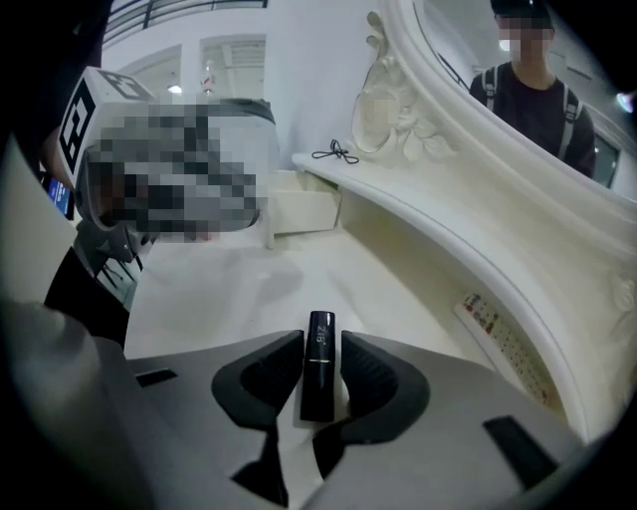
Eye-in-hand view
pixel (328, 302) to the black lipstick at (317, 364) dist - 5.9 cm
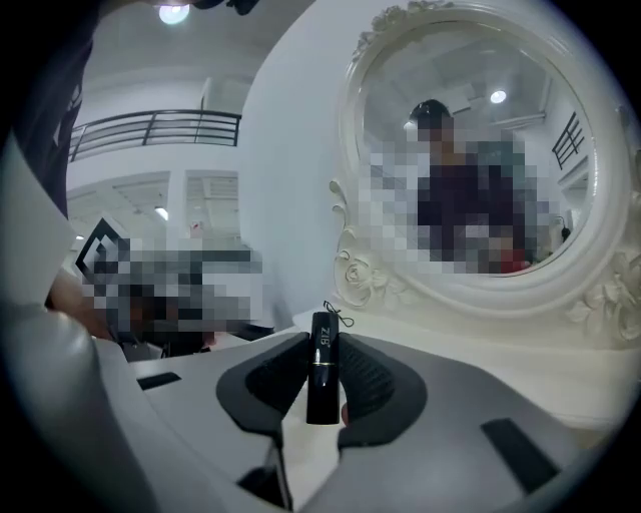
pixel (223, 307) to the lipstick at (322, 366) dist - 11.3 cm
